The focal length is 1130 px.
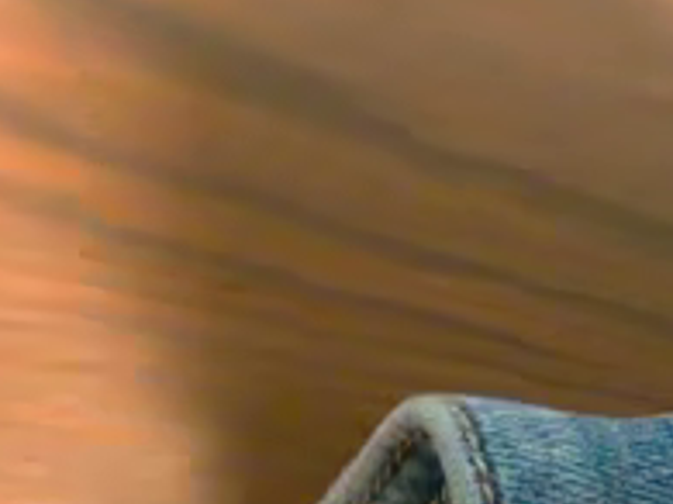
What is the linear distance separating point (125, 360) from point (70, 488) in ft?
0.083

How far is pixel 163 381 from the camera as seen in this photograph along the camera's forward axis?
0.217 metres

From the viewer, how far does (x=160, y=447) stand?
0.214m

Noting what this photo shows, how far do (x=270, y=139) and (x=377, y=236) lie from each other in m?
0.028

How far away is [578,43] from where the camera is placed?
232 millimetres

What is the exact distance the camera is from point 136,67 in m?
0.227

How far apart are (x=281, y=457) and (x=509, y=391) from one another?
4.6 cm

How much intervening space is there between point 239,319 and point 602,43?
0.093 meters

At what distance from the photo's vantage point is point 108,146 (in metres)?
0.224

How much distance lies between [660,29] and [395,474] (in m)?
0.147

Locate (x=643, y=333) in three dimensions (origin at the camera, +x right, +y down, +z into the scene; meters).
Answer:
(0.063, 0.016, 0.223)

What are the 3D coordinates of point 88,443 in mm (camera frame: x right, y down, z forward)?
(-45, 36, 214)

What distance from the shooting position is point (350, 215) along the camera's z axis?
0.224 metres

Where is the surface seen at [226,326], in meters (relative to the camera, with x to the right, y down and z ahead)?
(-0.020, 0.014, 0.220)

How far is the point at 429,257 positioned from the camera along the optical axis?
0.734 ft

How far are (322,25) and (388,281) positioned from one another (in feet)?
0.172

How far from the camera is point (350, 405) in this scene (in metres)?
0.218

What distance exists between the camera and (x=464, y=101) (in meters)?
0.229
